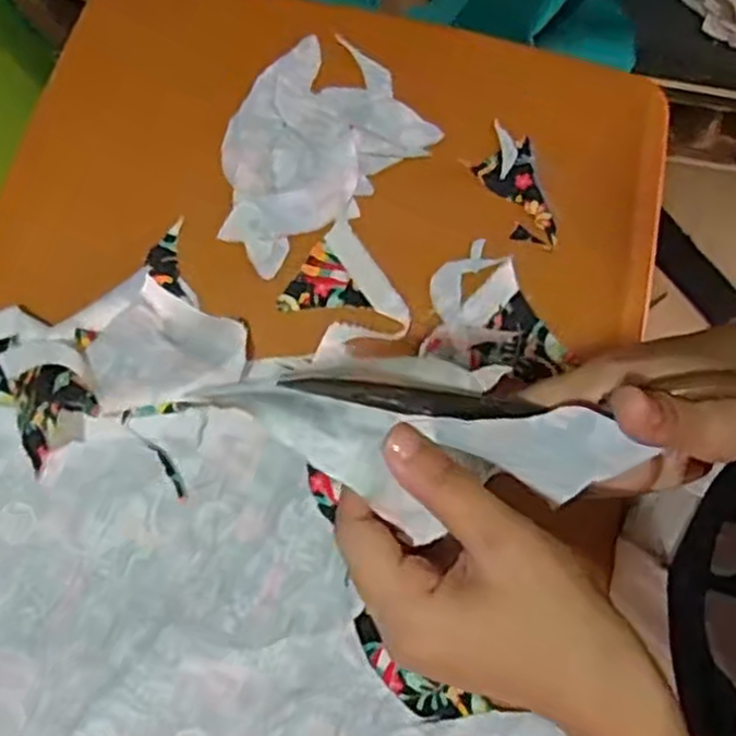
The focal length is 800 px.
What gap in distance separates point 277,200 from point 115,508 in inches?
9.43

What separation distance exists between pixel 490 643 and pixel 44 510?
0.390 metres

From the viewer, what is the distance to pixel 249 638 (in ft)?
1.706

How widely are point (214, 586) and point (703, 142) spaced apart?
0.695 m

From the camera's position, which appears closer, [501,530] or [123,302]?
[501,530]

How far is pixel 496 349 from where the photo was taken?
54.7cm

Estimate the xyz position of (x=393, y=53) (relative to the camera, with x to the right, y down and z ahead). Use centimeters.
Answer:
(1.9, -24.4, 60.0)

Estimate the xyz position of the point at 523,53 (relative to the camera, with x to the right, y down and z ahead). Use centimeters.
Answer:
(11.9, -24.0, 58.6)

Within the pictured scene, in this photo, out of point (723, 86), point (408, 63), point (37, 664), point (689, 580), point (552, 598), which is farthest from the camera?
point (723, 86)

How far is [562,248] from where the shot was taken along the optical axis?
0.558 meters

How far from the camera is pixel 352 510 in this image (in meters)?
0.272

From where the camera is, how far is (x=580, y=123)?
567 mm

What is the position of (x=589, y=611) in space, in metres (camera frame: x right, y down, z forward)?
(0.070, 0.076, 0.255)

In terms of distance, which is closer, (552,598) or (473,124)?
(552,598)

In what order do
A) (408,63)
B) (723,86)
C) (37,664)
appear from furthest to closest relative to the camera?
(723,86)
(408,63)
(37,664)

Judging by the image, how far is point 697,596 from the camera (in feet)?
1.216

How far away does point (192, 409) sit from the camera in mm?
551

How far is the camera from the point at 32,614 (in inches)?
21.12

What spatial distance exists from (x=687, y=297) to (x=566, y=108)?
0.748m

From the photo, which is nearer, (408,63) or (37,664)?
(37,664)

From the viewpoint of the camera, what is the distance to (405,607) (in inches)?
10.15

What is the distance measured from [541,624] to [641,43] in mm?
586

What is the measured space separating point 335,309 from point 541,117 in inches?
8.23
